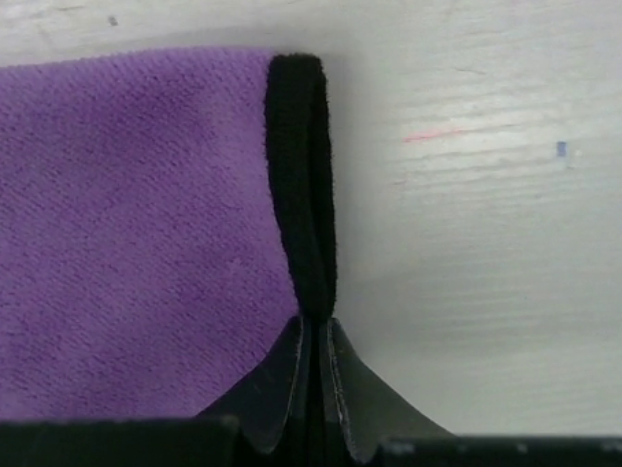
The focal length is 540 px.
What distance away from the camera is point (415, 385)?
16.5 centimetres

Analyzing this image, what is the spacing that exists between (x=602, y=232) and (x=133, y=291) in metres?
0.129

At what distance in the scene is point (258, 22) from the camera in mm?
128

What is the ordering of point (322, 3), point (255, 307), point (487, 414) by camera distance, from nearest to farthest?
point (322, 3) < point (255, 307) < point (487, 414)

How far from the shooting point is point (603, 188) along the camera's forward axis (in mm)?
139

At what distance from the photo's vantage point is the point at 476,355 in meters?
0.160

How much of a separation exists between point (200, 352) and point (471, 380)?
8.3cm

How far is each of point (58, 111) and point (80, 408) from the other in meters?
0.089

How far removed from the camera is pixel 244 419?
0.078m

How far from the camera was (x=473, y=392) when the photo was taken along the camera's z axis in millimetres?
165

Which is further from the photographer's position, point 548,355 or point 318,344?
point 548,355

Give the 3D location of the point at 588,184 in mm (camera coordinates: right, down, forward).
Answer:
(72, -13, 139)

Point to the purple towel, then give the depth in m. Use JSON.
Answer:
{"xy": [78, 203], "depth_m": 0.141}

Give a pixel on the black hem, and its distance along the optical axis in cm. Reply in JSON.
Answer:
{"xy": [299, 163], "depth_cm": 12.6}

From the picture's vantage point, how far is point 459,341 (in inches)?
6.24

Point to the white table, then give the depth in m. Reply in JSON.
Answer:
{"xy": [530, 136], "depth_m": 0.135}

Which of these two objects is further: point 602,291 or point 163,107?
point 602,291

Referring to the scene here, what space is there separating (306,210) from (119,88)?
5.2 centimetres

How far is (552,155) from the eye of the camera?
5.36 inches

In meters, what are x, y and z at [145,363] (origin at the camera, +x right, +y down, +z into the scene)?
(-0.048, 0.038, 0.157)
